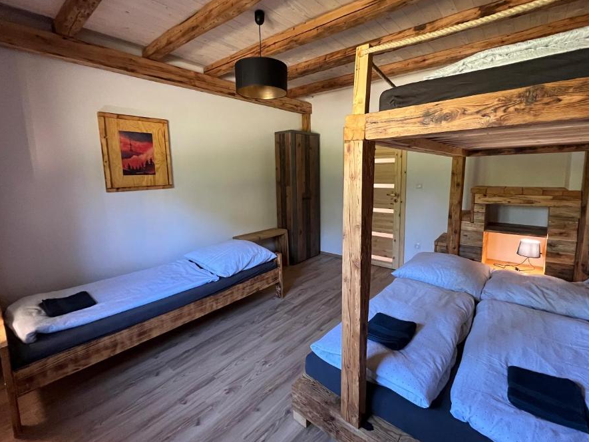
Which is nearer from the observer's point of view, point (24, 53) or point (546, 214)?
point (24, 53)

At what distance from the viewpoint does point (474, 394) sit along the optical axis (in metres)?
1.26

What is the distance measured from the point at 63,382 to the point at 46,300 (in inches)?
23.9

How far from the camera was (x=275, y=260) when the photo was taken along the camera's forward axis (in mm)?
3241

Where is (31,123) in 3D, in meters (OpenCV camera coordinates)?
(-2.14, -0.81, 2.30)

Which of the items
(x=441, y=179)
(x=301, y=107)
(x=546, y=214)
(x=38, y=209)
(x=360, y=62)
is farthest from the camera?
(x=301, y=107)

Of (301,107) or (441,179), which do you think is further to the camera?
(301,107)

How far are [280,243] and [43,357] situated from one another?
2.90 m

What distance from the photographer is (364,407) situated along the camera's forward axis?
1431 mm

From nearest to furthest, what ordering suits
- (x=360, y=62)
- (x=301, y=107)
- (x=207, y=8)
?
1. (x=360, y=62)
2. (x=207, y=8)
3. (x=301, y=107)

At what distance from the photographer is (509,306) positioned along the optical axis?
1.94m

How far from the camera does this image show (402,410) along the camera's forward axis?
1341 millimetres

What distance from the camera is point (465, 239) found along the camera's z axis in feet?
9.47

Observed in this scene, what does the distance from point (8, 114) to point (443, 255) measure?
390 centimetres

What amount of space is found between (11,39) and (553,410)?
12.9 feet

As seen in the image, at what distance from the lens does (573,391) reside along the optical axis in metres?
1.21

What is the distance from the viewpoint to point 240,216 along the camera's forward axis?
3.96 m

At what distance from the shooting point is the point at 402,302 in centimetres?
210

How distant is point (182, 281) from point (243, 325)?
729mm

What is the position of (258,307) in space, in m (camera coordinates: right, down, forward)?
(-0.39, 0.94, 3.11)

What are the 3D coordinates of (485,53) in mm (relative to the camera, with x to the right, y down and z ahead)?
(751, -658, 1007)

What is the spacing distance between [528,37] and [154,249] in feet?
14.0

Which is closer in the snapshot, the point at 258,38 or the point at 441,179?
the point at 258,38
